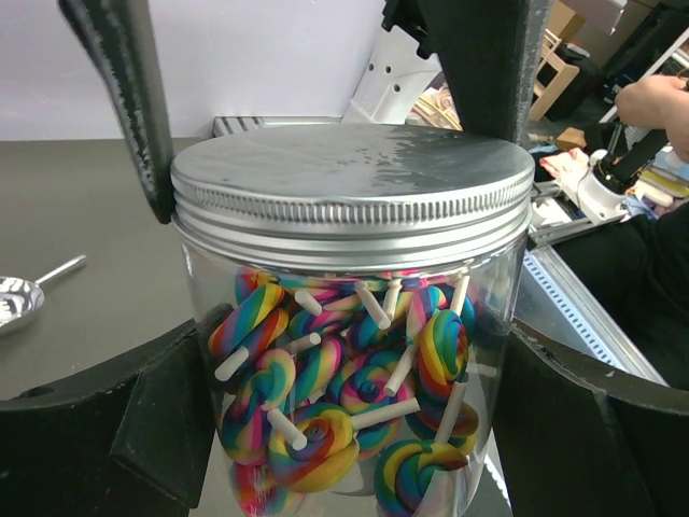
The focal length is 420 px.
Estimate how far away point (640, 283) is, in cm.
92.4
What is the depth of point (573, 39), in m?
3.636
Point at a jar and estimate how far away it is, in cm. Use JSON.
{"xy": [355, 252], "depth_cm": 6.9}
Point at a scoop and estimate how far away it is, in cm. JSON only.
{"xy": [23, 296], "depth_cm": 42.1}
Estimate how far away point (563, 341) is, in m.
0.743
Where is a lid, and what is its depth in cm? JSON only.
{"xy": [352, 198], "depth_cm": 6.5}
